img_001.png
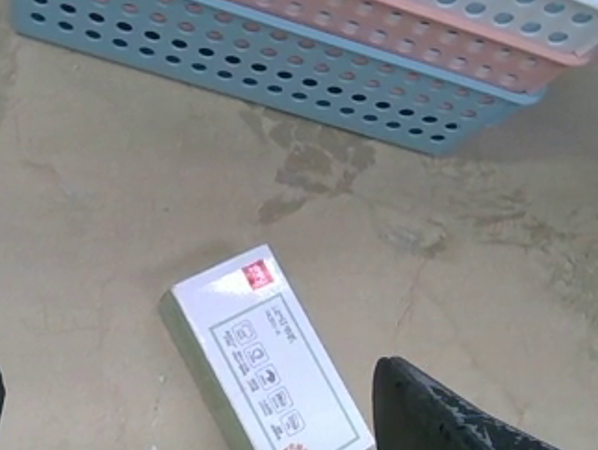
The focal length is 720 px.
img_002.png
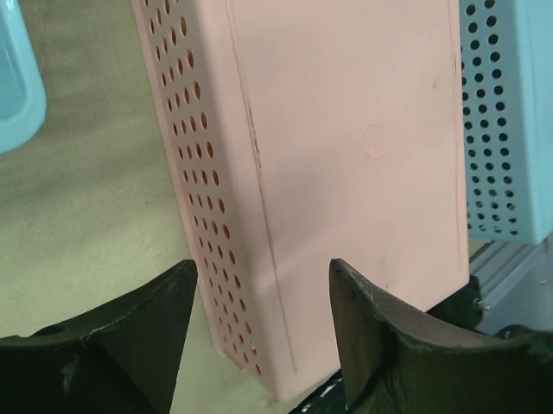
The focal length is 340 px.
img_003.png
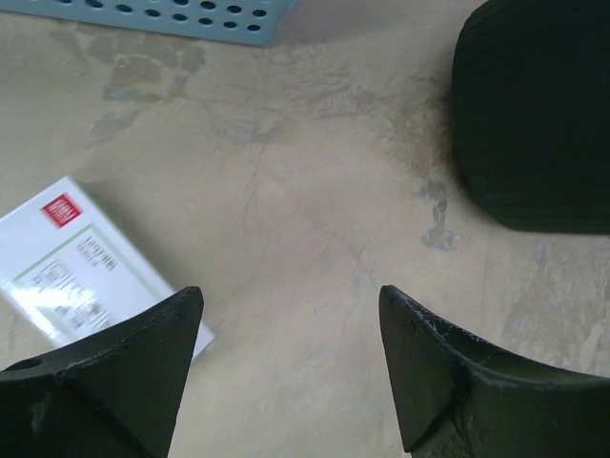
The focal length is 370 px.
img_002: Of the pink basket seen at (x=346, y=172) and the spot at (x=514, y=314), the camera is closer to the pink basket seen at (x=346, y=172).
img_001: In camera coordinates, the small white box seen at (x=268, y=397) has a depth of 33 cm.
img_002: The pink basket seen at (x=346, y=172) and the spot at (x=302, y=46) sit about 7 cm from each other.
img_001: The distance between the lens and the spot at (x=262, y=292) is 35 cm.
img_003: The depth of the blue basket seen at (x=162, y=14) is 21 cm.
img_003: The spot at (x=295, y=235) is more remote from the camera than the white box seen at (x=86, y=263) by 8 cm.
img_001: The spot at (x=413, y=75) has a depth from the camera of 39 cm.
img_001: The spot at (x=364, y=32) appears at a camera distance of 36 cm.
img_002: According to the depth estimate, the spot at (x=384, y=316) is 8 cm from the camera.
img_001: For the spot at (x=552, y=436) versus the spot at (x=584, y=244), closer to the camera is the spot at (x=552, y=436).
